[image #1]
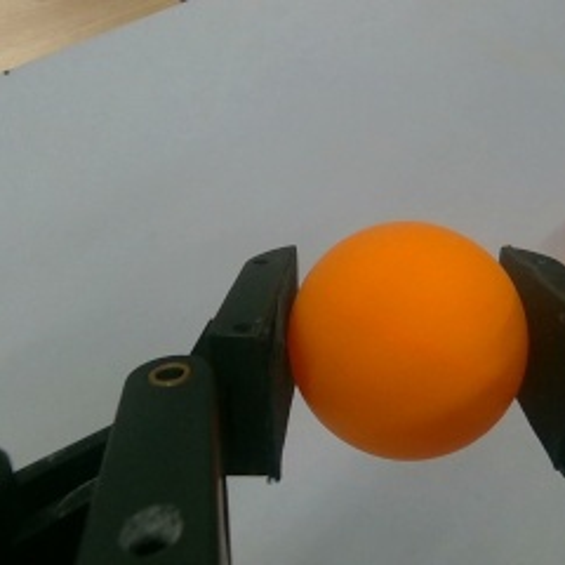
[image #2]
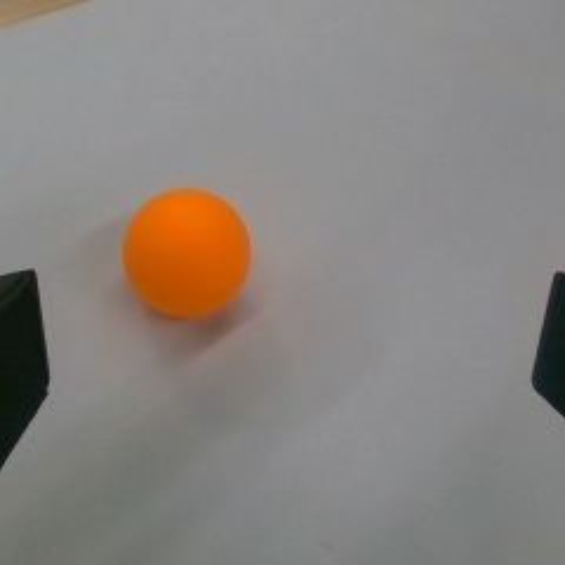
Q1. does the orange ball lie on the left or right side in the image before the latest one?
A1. Right.

